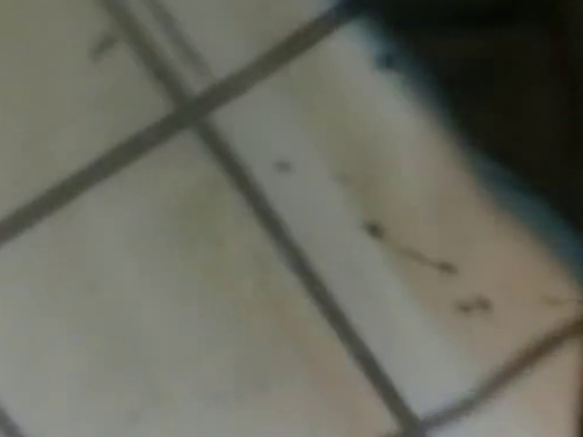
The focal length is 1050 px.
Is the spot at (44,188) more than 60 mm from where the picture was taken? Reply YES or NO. YES
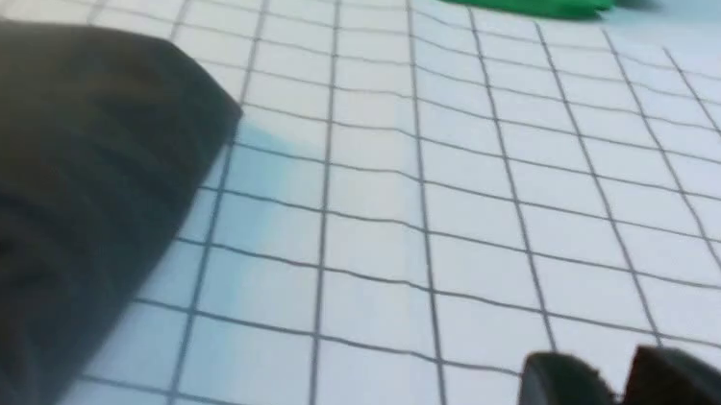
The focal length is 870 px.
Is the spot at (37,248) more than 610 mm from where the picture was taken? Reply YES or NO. NO
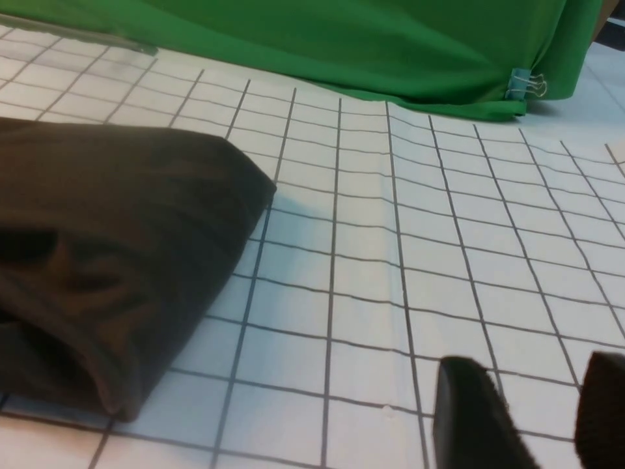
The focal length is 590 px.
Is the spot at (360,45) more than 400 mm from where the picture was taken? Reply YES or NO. YES
